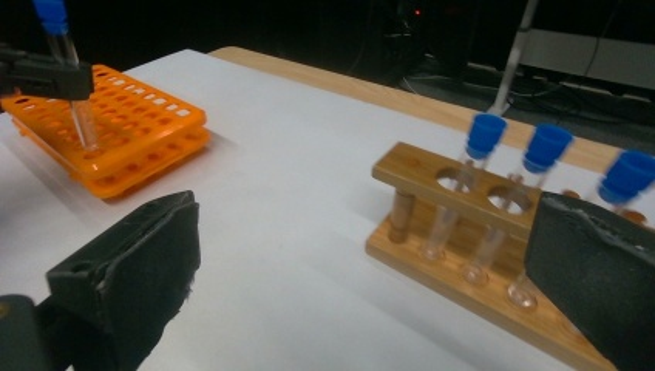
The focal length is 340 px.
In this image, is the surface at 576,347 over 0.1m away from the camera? Yes.
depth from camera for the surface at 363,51 1.557m.
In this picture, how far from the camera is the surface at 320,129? 0.400m.
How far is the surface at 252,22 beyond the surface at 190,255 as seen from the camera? 1.470m.
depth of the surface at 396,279 0.241m.
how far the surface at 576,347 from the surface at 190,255 0.218m.
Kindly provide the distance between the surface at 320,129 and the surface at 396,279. 0.216m.
